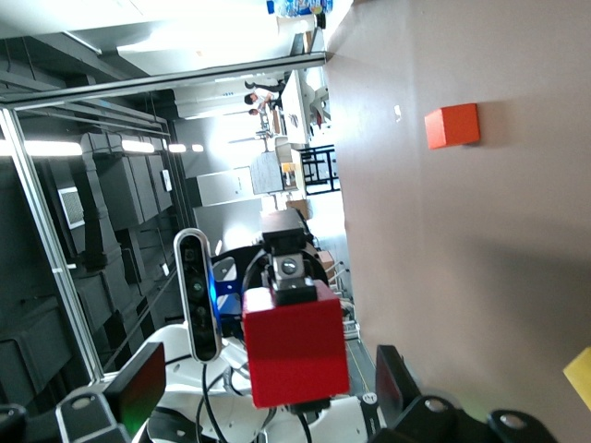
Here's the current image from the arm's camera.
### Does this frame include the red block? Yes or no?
Yes.

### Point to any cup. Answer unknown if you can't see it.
unknown

